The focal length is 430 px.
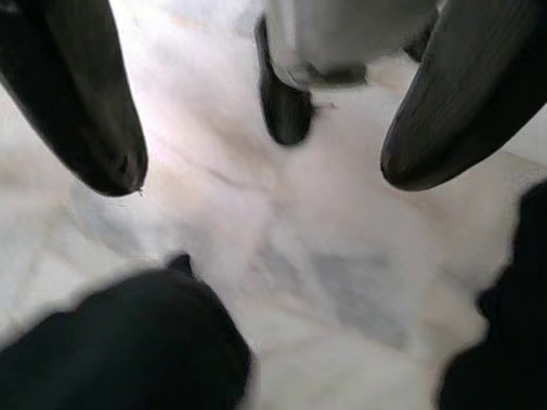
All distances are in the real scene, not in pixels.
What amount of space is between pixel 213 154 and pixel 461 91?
0.535m

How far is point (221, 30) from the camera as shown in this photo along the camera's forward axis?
579 millimetres

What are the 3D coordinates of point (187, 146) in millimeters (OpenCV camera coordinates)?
(-117, -80, 589)

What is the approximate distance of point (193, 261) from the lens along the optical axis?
596mm

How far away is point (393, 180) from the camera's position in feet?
0.346

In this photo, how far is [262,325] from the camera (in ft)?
2.009

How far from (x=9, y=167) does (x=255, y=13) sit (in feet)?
1.292

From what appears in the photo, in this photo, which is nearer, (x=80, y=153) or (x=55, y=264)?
(x=80, y=153)

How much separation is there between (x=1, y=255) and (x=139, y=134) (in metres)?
0.592

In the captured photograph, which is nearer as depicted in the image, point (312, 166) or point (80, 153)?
point (80, 153)

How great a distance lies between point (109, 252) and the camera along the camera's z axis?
1.936ft

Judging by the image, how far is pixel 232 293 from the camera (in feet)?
1.986

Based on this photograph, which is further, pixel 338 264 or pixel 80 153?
pixel 338 264

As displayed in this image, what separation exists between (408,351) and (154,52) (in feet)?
1.814

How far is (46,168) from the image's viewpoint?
581mm

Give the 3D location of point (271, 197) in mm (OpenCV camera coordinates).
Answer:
(-3, -11, 606)

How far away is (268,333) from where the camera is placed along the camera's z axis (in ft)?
2.014

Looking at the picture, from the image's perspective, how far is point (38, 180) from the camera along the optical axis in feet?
1.906

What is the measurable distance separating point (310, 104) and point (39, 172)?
1.245ft

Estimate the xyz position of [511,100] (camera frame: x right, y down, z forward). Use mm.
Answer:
(36, -16, 66)

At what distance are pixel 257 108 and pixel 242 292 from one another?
0.255 metres
